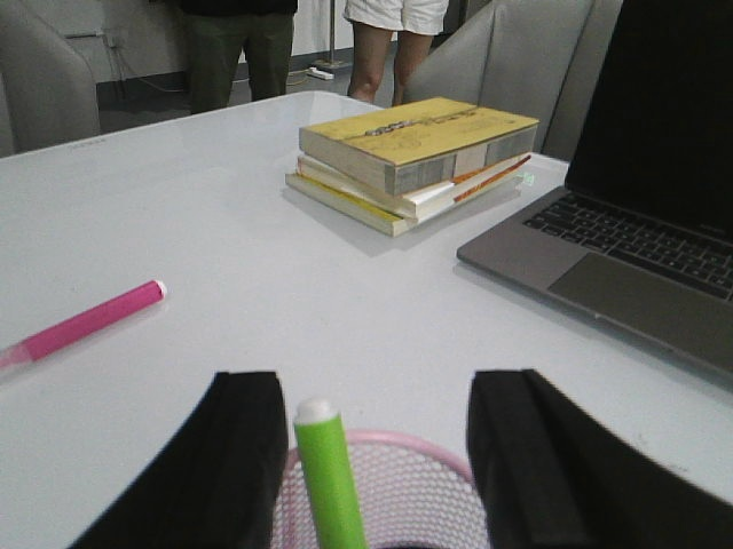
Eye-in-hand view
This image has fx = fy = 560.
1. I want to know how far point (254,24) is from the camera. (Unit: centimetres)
Roughly 183.6 cm.
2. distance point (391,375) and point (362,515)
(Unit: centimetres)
Roughly 16.2 cm.
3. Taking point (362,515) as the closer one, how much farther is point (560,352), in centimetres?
Roughly 18.8 cm.
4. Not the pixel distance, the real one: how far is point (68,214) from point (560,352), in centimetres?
Roughly 44.3 cm.
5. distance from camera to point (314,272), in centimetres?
Roughly 46.2 cm.
